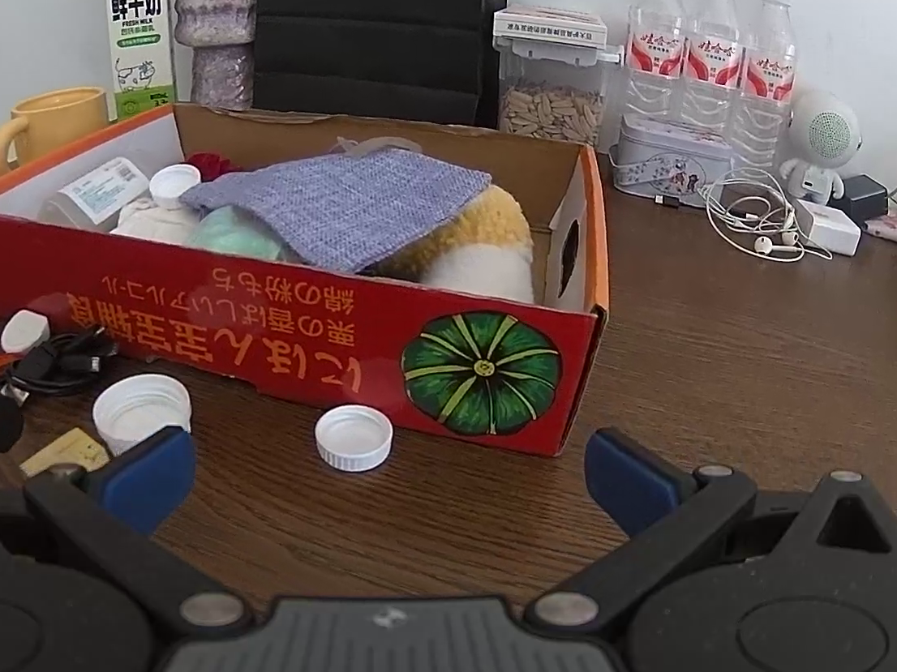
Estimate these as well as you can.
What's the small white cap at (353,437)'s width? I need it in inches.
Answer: 1.2 inches
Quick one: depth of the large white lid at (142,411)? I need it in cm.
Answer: 22.8 centimetres
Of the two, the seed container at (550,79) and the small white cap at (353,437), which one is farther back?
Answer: The seed container
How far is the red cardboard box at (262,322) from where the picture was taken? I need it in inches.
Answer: 9.2 inches
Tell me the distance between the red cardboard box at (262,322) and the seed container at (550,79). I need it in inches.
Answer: 15.7 inches
